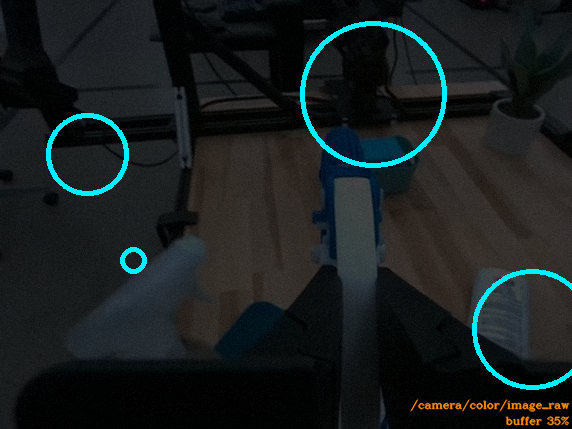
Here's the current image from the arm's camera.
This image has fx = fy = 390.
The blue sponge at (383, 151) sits 0.625 m from the camera.
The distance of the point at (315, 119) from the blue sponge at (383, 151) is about 0.239 m.
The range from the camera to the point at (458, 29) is 4.123 m.
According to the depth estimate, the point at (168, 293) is 0.207 m from the camera.
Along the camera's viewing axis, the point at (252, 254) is 0.564 m out.
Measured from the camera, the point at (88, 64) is 3.465 m away.
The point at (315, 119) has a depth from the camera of 0.820 m.
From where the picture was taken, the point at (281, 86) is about 1.264 m away.
